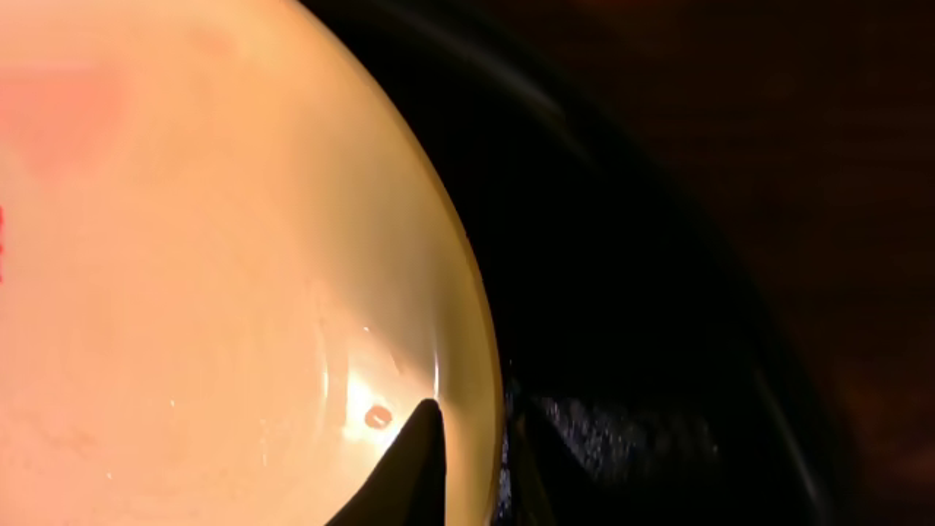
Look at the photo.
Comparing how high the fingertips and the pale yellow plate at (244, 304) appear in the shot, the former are lower.
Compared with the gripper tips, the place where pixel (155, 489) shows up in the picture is lower.
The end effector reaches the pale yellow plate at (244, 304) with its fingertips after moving 5.0 centimetres left, 1.7 centimetres up and 2.2 centimetres forward.
